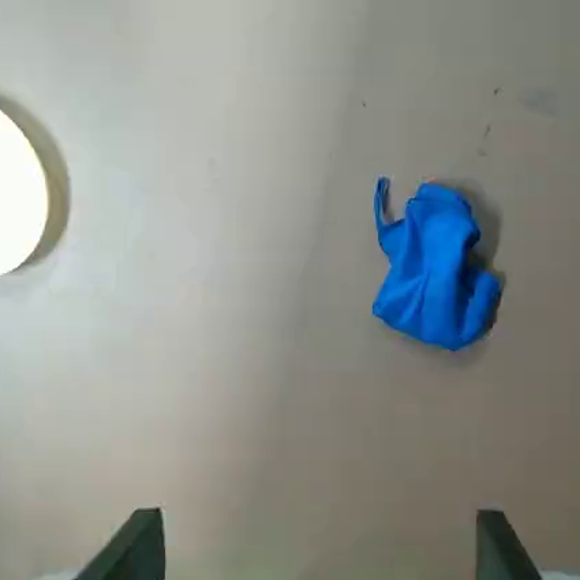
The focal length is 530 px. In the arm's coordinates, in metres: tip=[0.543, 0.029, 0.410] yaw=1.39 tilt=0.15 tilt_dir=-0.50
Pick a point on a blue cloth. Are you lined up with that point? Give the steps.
Blue cloth: at (437, 299)
Going straight down, the gripper lands at: (364, 281)
Offset right in the picture ≈ 0.070 m
Offset up in the picture ≈ -0.010 m
Picture right, in the arm's axes = (cos(yaw), sin(yaw)) = (cos(1.39), sin(1.39)) = (0.180, 0.984)
Picture up, in the arm's axes = (-sin(yaw), cos(yaw)) = (-0.984, 0.180)
Move = offset right * picture right + offset up * picture up = 0.070 * (0.180, 0.984) + (-0.010) * (-0.984, 0.180) = (0.022, 0.067) m
New position = tip + move = (0.543, 0.029) + (0.022, 0.067) = (0.565, 0.096) m
Length of the move = sqrt(0.022^2 + 0.067^2) = 0.071 m
Lined up (within 0.02 m)? 0.071 >= 0.02, so no
